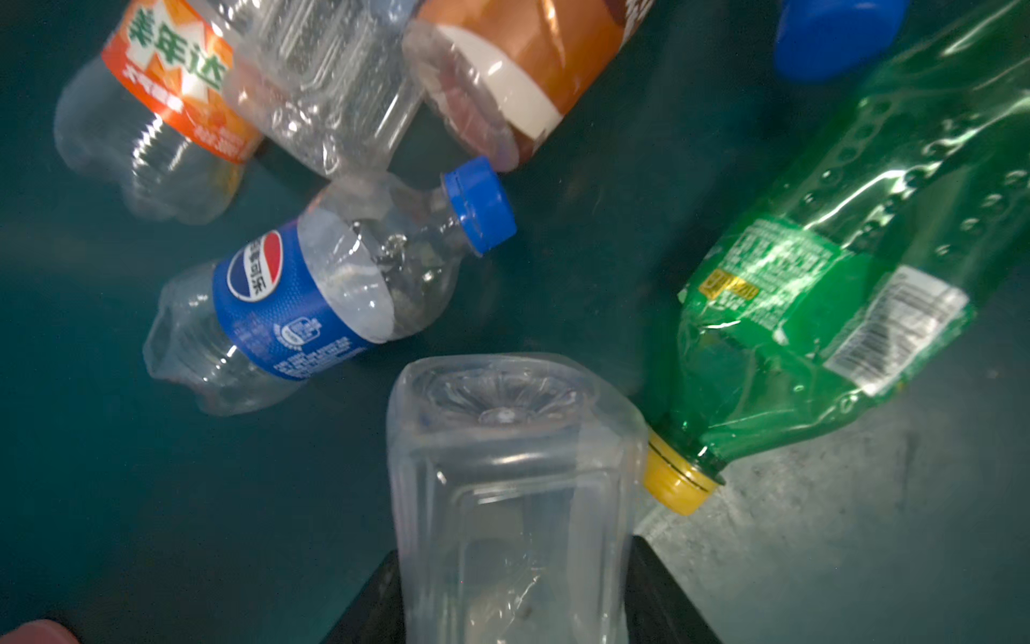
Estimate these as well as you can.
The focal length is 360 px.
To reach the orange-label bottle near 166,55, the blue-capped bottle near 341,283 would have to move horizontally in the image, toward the left.
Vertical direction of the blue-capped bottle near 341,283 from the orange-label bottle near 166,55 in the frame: down
